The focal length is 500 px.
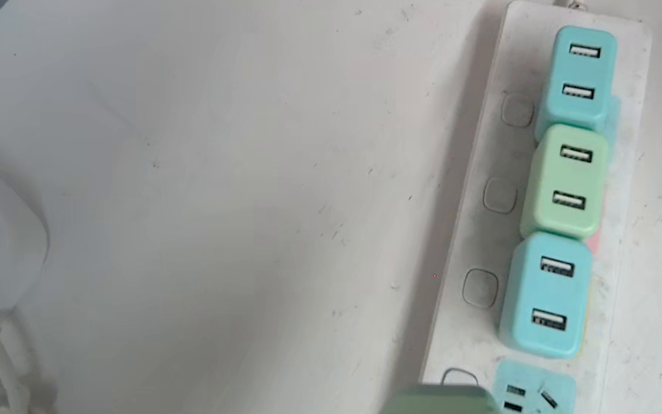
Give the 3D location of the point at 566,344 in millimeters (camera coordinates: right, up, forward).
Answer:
(83, -46, 167)

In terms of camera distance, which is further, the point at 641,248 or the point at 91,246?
the point at 91,246

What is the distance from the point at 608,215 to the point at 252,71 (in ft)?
0.726

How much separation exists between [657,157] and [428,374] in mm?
159

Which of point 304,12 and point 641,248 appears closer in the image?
point 641,248

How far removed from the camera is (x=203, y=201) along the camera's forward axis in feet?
1.018

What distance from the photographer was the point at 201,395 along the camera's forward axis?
0.287 meters

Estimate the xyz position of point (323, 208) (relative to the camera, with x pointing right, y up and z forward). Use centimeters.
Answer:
(-0.1, 0.1, 28.7)

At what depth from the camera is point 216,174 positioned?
0.312 metres

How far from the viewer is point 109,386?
0.304m

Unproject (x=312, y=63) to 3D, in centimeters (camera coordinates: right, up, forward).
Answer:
(-1.0, 8.3, 30.8)

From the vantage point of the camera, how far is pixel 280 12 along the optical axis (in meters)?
0.323

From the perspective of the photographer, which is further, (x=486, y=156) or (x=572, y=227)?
(x=486, y=156)

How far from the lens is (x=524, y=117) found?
23.0 centimetres

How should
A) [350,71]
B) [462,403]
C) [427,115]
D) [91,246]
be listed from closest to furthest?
[462,403] → [427,115] → [350,71] → [91,246]

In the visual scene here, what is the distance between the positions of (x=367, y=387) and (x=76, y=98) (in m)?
0.249

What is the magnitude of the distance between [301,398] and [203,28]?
0.717 feet

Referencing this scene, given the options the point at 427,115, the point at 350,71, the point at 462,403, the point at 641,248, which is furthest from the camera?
the point at 350,71

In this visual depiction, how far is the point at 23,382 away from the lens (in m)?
0.319

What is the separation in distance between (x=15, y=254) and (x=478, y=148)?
0.826ft

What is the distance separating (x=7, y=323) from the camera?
33.2 cm

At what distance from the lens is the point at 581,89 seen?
0.597 ft

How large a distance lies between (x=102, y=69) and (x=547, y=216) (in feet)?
0.976
